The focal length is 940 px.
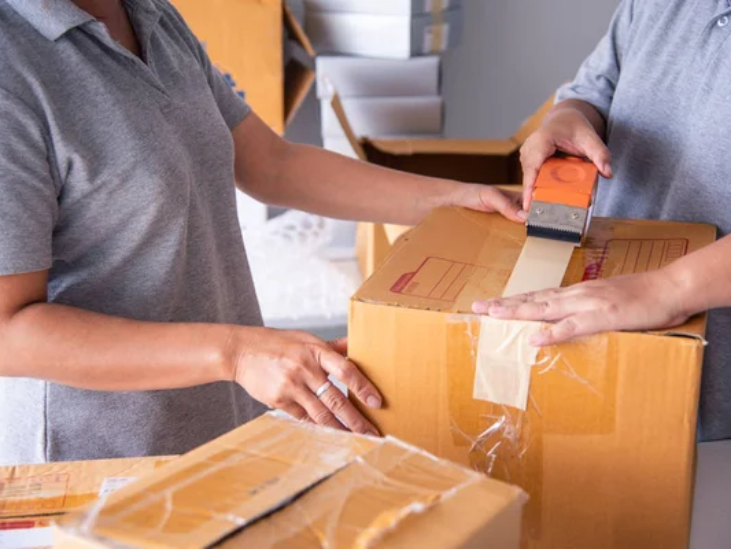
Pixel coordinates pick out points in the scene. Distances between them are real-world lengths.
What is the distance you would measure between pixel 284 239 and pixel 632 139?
112 centimetres

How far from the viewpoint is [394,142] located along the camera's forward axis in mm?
2122

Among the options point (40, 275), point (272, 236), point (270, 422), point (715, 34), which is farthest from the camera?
point (272, 236)

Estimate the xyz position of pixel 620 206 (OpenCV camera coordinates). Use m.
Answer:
(0.34, -0.09, 1.26)

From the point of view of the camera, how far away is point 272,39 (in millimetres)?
2002

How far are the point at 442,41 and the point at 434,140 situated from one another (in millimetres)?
245

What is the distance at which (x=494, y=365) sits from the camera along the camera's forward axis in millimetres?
847

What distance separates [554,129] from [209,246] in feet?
1.48

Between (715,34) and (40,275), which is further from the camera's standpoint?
(715,34)

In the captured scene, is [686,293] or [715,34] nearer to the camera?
[686,293]

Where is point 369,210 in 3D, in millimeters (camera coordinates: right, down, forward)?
(6, -91, 1339)

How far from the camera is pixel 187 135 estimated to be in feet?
3.68

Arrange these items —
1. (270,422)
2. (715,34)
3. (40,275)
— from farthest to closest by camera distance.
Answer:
(715,34)
(40,275)
(270,422)

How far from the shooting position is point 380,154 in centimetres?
213

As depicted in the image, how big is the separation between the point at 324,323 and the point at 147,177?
3.90ft

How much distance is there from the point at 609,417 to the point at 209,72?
2.34ft

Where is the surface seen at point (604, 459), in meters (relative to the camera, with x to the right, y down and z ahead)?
(0.21, 0.16, 0.84)

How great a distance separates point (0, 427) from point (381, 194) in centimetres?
57

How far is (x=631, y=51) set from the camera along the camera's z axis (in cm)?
127

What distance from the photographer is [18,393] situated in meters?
1.10

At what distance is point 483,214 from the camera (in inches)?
44.7

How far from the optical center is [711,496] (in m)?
1.00

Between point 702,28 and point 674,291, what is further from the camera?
point 702,28
